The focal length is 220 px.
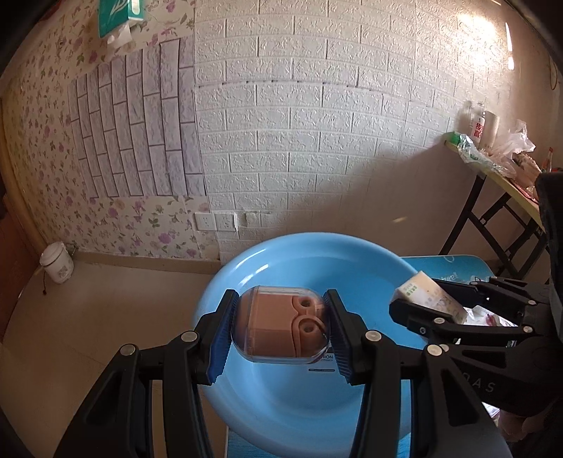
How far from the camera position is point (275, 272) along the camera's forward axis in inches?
10.47

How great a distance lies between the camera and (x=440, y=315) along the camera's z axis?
10.3 cm

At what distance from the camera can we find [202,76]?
485 millimetres

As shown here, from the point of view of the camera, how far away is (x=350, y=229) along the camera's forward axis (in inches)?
33.75

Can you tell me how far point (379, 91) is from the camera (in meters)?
0.51

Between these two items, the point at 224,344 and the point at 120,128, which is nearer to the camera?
the point at 224,344

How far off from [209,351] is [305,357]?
1.75 inches

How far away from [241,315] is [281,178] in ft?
2.19

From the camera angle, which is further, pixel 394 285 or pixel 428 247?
pixel 428 247

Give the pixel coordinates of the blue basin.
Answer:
(352,260)

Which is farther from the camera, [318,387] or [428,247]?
[428,247]

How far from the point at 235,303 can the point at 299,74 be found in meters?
0.64

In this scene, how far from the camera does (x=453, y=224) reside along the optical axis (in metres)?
0.82

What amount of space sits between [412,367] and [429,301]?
0.298ft

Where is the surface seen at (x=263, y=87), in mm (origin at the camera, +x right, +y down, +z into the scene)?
(-51, -443, 521)

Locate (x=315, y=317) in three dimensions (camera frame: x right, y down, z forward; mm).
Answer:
(16, 37, 96)

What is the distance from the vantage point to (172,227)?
85.7 cm

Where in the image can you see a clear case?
(281,326)

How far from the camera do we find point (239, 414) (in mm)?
115
